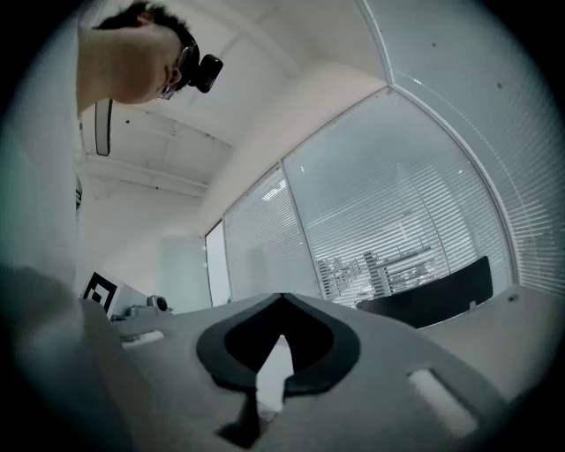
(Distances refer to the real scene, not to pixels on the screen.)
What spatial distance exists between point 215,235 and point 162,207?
1.325 metres

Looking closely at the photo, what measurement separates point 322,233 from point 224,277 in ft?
5.040

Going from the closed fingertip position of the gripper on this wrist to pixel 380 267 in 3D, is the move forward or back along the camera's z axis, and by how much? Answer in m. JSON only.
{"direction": "forward", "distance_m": 0.529}

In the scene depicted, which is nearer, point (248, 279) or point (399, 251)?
point (399, 251)

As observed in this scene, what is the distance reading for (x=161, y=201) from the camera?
2.071 meters

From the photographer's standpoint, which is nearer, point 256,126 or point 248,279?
point 248,279

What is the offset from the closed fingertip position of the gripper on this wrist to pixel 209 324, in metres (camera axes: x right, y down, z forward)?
(-0.034, 0.001, -0.049)

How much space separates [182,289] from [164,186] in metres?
2.031

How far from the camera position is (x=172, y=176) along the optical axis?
6.911 ft

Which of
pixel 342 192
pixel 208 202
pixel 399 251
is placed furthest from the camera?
pixel 208 202

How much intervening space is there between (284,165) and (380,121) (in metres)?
0.880

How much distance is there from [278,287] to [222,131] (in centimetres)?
244.8

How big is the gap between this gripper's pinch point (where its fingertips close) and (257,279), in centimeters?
126.0

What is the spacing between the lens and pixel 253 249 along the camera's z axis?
1.333 metres

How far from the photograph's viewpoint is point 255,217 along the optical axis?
138.9 centimetres

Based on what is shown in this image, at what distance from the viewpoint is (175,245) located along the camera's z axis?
1973 mm

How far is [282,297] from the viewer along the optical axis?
100 millimetres

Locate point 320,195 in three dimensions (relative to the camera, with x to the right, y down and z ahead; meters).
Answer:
(0.267, -0.221, 0.951)

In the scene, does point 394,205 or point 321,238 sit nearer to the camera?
point 394,205

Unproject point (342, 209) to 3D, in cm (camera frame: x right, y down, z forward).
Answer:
(38.2, -10.4, 83.1)

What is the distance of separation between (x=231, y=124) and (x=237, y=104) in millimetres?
343

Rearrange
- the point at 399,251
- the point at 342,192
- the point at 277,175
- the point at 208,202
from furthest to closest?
1. the point at 208,202
2. the point at 277,175
3. the point at 342,192
4. the point at 399,251

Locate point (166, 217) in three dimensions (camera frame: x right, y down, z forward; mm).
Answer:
(-2208, -149, 2039)

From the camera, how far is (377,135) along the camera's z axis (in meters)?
0.701

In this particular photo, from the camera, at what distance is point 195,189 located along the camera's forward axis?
254.2 cm

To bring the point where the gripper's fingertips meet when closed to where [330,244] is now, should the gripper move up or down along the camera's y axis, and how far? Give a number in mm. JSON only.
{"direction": "down", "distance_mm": 70}

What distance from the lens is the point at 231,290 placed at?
1.505 m
